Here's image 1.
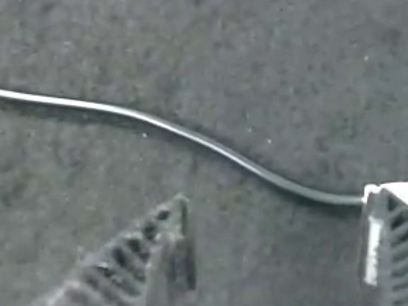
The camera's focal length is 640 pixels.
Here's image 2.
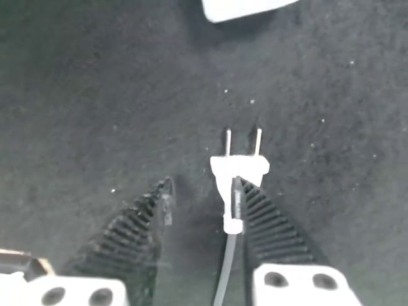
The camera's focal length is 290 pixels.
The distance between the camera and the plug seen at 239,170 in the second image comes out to 11.9 cm.
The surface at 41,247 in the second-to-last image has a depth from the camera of 16.1 cm.
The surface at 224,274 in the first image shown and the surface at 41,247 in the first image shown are 4.5 cm apart.
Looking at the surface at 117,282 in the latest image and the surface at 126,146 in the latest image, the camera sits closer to the surface at 117,282 in the latest image.
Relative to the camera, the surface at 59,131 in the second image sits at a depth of 10.8 cm.
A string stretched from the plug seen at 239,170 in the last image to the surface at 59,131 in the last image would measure 7.1 cm.
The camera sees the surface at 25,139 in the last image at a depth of 10.8 cm.
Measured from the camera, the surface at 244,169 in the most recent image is 11.9 cm away.
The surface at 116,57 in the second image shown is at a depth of 9.9 cm.
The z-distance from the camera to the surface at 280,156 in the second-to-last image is 16.1 cm.
